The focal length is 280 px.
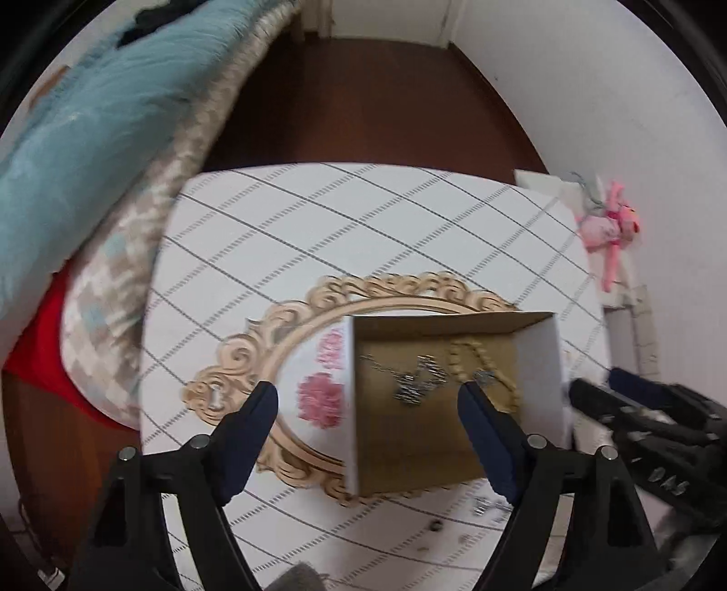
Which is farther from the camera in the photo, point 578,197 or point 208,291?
point 578,197

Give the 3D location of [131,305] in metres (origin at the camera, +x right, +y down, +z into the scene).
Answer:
(-0.275, -0.004, 0.243)

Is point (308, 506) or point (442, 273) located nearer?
point (308, 506)

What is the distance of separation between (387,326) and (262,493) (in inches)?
7.30

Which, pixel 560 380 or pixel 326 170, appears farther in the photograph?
pixel 326 170

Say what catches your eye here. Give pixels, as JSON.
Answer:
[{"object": "beige-patterned blanket", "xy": [118, 291]}]

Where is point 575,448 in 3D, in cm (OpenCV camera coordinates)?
(23.0, 15.3, 21.3)

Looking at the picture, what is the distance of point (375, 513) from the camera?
0.201 metres

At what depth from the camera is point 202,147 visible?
13.29 inches

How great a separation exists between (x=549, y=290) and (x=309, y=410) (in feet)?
0.961

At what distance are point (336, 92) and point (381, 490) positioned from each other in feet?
4.537

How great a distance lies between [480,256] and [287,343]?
21.6 centimetres

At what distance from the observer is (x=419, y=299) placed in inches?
10.25

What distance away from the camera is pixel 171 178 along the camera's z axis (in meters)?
0.287

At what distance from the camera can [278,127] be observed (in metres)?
0.880

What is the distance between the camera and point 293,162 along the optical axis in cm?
83.4

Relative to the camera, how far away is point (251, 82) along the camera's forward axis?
979 mm

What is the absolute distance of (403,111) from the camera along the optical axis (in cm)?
97.1
